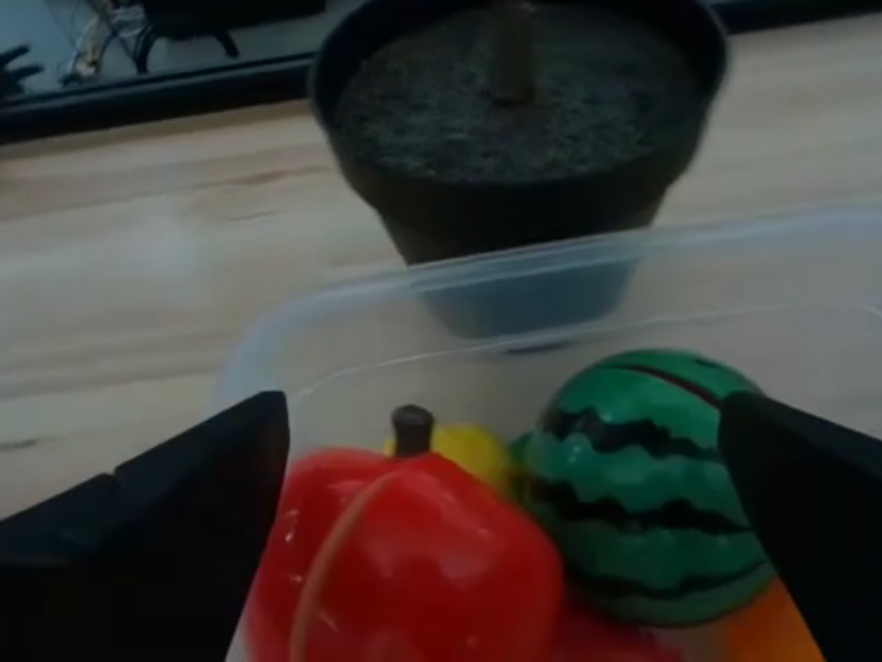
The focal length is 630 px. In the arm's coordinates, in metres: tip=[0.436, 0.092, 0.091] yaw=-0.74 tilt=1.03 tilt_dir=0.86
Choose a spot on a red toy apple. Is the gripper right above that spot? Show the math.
Red toy apple: pixel (409, 575)
Where the gripper would land: (502, 591)
Gap right in the picture ≈ -0.017 m
Gap up in the picture ≈ -0.025 m (measured in the arm's xy plane; from this camera angle, the point appears above the landing spot)
Picture right, in the arm's axes = (cos(yaw), sin(yaw)) = (cos(-0.74), sin(-0.74)) = (0.738, -0.674)
Picture up, in the arm's axes = (-sin(yaw), cos(yaw)) = (0.674, 0.738)
Move = gap right × picture right + gap up × picture up = -0.017 × (0.738, -0.674) + (-0.025) × (0.674, 0.738) = (-0.029, -0.007) m
Goal = tip + move = (0.436, 0.092) + (-0.029, -0.007) = (0.407, 0.085) m
Length of the move = √((-0.029)² + (-0.007)²) = 0.030 m
Lined up (within 0.02 m)? 0.030 ≥ 0.02, so no
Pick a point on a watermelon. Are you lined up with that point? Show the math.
Watermelon: pixel (629, 497)
Where the gripper would land: (502, 591)
Gap right in the picture ≈ 0.023 m
Gap up in the picture ≈ -0.006 m (measured in the arm's xy plane; from this camera angle, the point appears above the landing spot)
Picture right, in the arm's axes = (cos(yaw), sin(yaw)) = (cos(-0.74), sin(-0.74)) = (0.738, -0.674)
Picture up, in the arm's axes = (-sin(yaw), cos(yaw)) = (0.674, 0.738)
Move = gap right × picture right + gap up × picture up = 0.023 × (0.738, -0.674) + (-0.006) × (0.674, 0.738) = (0.013, -0.020) m
Goal = tip + move = (0.436, 0.092) + (0.013, -0.020) = (0.449, 0.072) m
Length of the move = √(0.013² + (-0.020)²) = 0.024 m
Lined up (within 0.02 m)? 0.024 ≥ 0.02, so no
